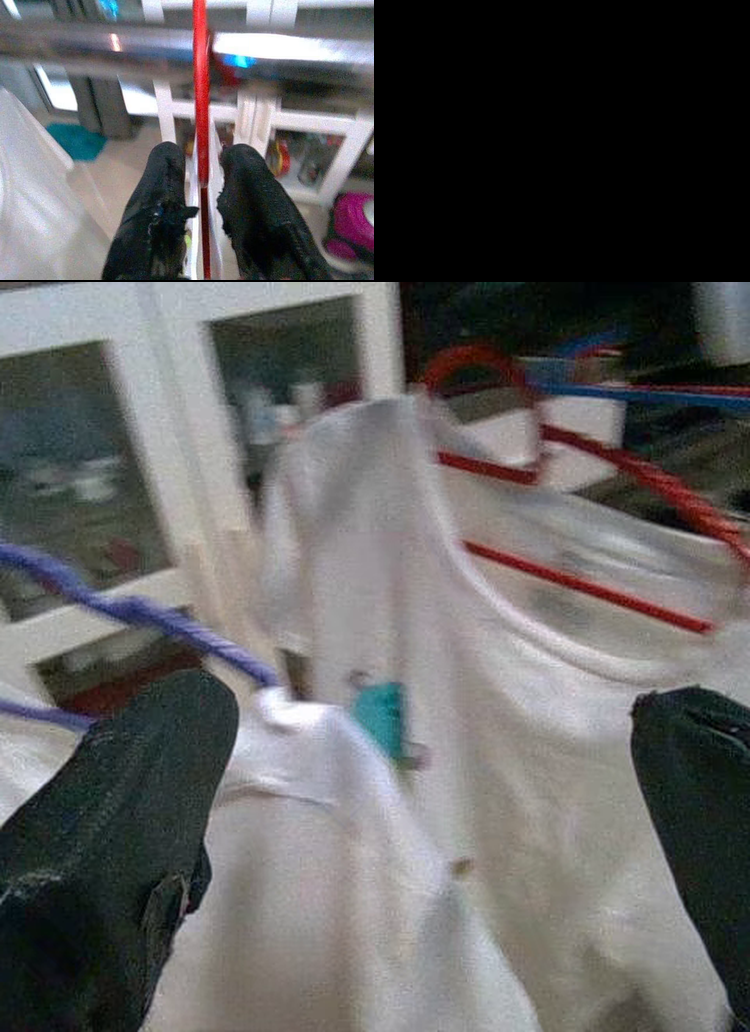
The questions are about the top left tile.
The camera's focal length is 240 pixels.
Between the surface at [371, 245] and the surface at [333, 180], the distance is 23 cm.
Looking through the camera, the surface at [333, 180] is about 87 cm away.
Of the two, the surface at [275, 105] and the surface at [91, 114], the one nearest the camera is the surface at [275, 105].
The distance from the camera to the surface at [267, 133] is 80 cm.
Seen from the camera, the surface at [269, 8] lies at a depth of 57 cm.
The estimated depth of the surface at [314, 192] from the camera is 95 cm.
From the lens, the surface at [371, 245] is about 77 cm away.
